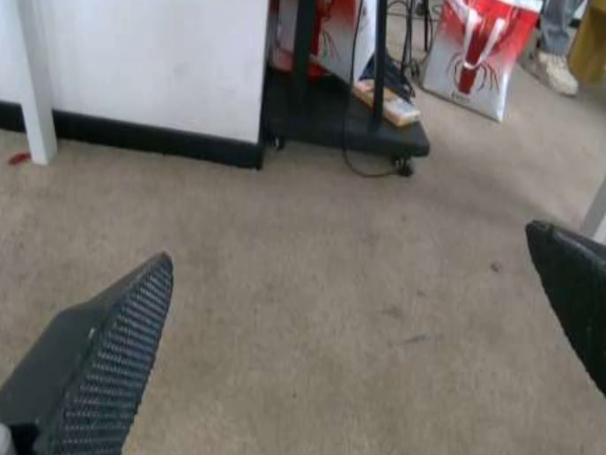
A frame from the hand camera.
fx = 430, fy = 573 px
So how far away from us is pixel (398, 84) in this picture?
123.7 centimeters

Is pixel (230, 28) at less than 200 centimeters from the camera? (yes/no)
Yes

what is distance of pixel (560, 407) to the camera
65.2 centimeters

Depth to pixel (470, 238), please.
92.8 centimeters

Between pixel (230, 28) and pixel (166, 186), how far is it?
27.0 centimeters

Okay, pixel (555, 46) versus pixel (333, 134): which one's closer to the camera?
Pixel (333, 134)

